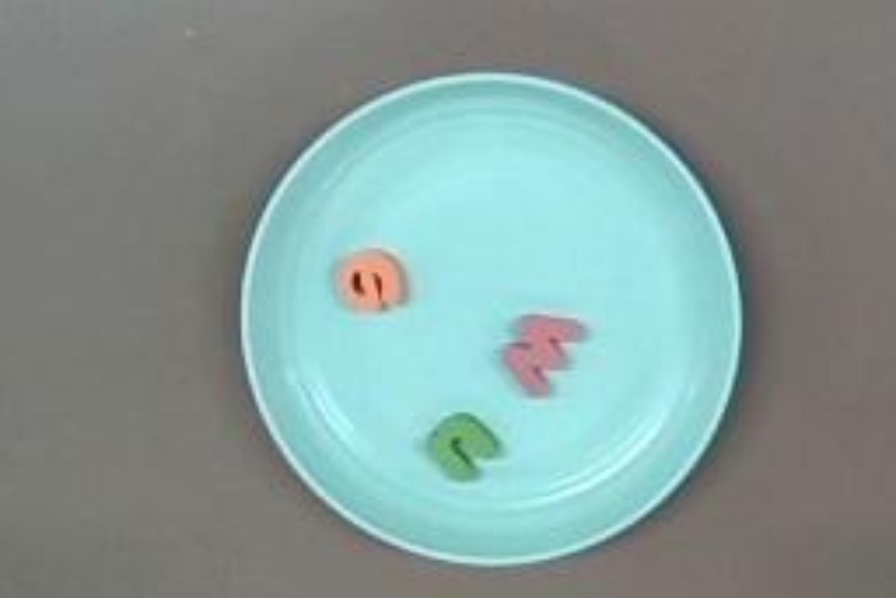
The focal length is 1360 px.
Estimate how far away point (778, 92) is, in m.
0.547
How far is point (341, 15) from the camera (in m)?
0.545
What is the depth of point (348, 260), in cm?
55.1
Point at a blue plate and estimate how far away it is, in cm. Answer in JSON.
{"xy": [523, 201], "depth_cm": 55.0}
